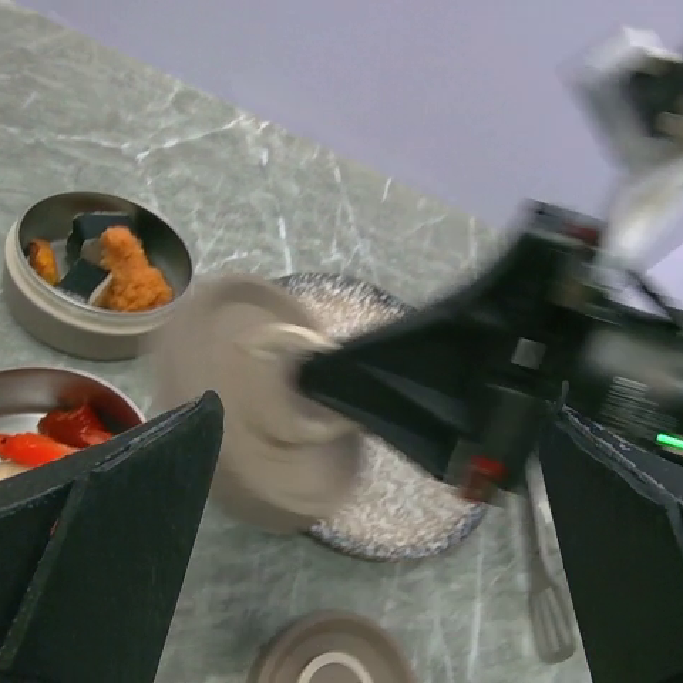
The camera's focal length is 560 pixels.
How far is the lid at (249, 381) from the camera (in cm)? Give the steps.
Actual span ≈ 10.6 cm
Edge pixels: (194, 291), (330, 513)
Apparent span = √((330 - 194)² + (513 - 291)²) = 260 px
Distance = focal length × actual span / apparent span = 560 × 10.6 / 260 = 22.8 cm
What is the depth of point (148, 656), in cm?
10.8
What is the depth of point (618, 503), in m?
0.096
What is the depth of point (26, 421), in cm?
32.2
